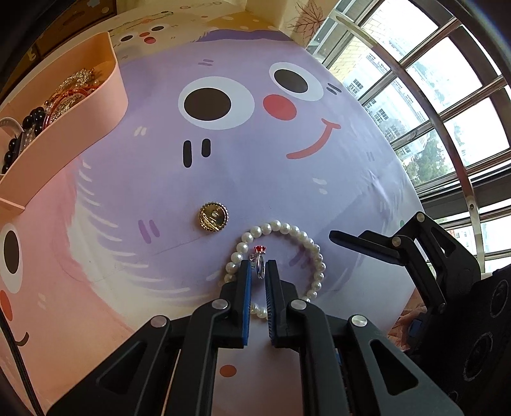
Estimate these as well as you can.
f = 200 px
direct distance the red stone seen at (260,249)–the cartoon mat seen at (255,144): 8.2 cm
required jaw opening for the gold round brooch seen at (214,217): 2.0 cm
range to the gold round brooch seen at (214,217): 12.6 cm
